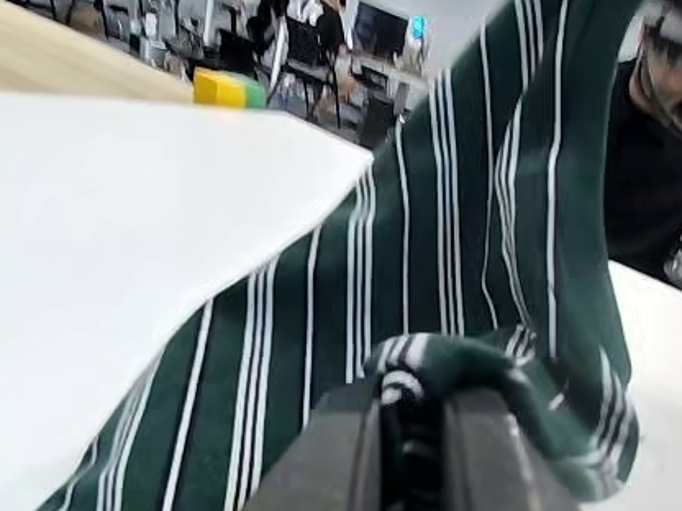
Q: The spot at x=131, y=433 vs the spot at x=371, y=487, which is nearer the lens? Answer in a sentence.
A: Of the spot at x=131, y=433 and the spot at x=371, y=487, nearest the camera position is the spot at x=371, y=487.
Q: What's farther from the viewpoint: the spot at x=651, y=31 or the spot at x=158, y=472? Answer in a sentence.
A: Comparing how far the spot at x=651, y=31 and the spot at x=158, y=472 are from the camera, the farther is the spot at x=651, y=31.
Q: distance from the spot at x=131, y=433 to the spot at x=45, y=472 (inches)? Answer in a sentence.
A: The straight-line distance between the spot at x=131, y=433 and the spot at x=45, y=472 is 1.4 inches.
Q: What depth does the camera see the spot at x=45, y=472 at (inches)? Answer in a sentence.
A: Relative to the camera, the spot at x=45, y=472 sits at a depth of 6.6 inches.
Q: Could you estimate how far the spot at x=458, y=388 is from the camera (inches)? Tell me briefly.
A: The spot at x=458, y=388 sits 3.2 inches from the camera.
Q: Range to the spot at x=454, y=408 (inches)? Answer in a sentence.
A: The distance from the camera to the spot at x=454, y=408 is 2.9 inches.
